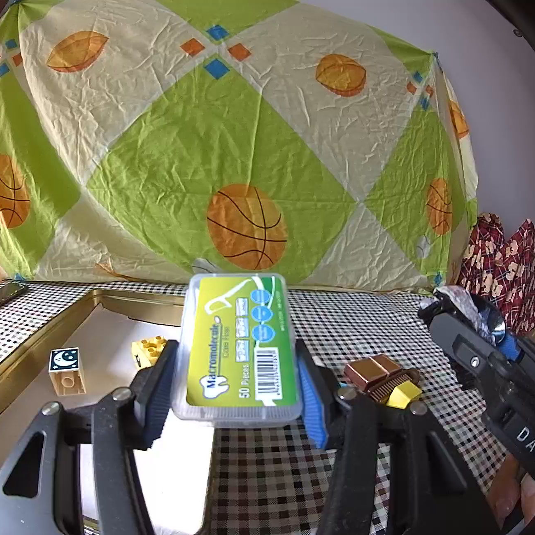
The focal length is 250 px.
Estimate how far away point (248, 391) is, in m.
0.090
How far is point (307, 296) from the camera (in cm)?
50.9
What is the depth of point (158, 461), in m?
0.143
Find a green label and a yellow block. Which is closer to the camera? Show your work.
Green label: pixel (240, 357), depth ~ 10.0 cm
Yellow block: pixel (403, 394), depth ~ 19.4 cm
Comparison: 10.0 < 19.4
Closer: green label
